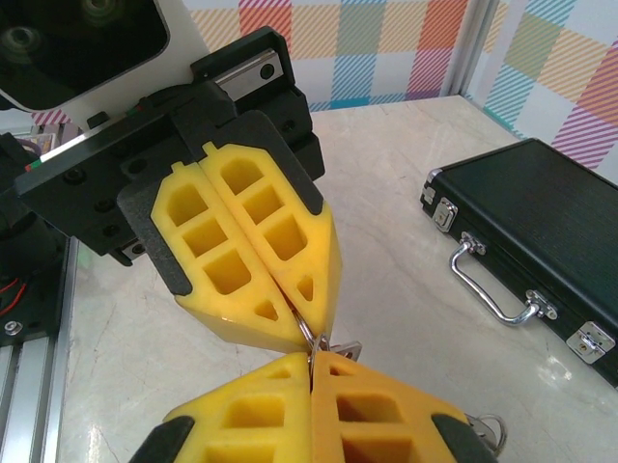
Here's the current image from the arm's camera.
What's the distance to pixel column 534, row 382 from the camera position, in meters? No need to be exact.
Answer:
0.35 meters
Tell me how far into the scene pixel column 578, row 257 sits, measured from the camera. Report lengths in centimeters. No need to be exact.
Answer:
38 centimeters
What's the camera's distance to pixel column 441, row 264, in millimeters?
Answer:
451 millimeters
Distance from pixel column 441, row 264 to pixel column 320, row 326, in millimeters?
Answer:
384 millimeters
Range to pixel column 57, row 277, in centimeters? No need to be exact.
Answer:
40 centimeters
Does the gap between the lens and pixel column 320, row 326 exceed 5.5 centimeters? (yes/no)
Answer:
yes
